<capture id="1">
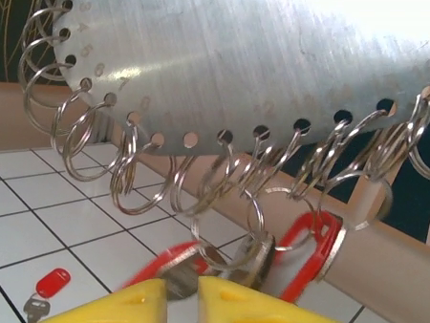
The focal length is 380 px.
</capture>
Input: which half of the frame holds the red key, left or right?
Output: left
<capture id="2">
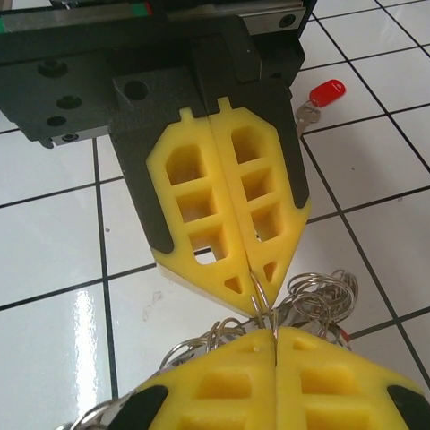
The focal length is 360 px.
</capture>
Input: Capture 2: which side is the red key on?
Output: right
